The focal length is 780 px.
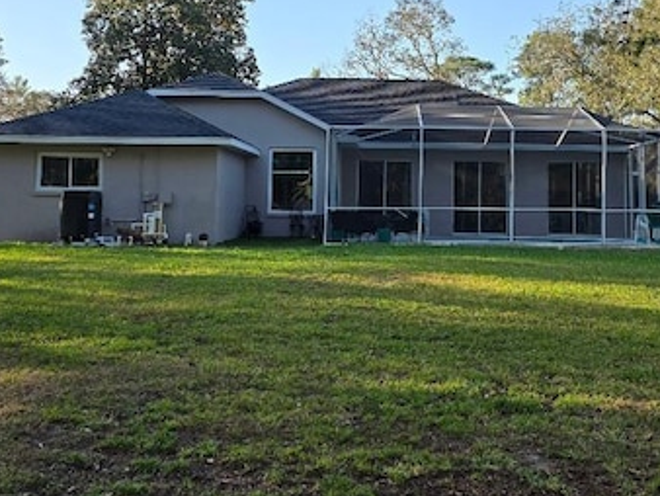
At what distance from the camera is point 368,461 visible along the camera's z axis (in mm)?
3494

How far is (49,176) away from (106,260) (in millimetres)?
4630

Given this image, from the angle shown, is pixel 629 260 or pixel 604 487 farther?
pixel 629 260

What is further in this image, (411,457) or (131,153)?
(131,153)

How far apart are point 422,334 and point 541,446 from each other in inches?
98.7

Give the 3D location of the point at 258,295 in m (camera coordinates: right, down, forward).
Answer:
(-0.70, 0.46, 8.10)

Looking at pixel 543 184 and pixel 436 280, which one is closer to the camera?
pixel 436 280

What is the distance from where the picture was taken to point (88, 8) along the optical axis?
96.5 ft

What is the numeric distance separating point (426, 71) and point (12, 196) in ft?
75.5

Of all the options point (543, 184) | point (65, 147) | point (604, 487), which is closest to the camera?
point (604, 487)

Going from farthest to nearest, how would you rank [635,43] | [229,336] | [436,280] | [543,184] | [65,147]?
[543,184] > [65,147] > [436,280] > [635,43] > [229,336]

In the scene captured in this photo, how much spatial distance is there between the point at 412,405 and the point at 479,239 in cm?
1296

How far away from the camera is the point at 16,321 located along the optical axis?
22.0 ft

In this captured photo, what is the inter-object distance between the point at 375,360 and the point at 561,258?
8230 mm

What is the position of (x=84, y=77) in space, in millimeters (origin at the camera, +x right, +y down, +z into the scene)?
(-9011, -6376, 29658)

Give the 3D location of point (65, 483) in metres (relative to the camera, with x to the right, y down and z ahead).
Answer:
(-1.03, 0.92, 3.36)

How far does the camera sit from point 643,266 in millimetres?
11486

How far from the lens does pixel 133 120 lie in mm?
15435

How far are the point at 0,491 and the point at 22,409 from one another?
110cm

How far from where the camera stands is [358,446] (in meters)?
3.69

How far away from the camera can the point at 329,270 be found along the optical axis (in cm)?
1054

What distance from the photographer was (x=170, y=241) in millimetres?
15038

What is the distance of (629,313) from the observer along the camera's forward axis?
23.8 feet
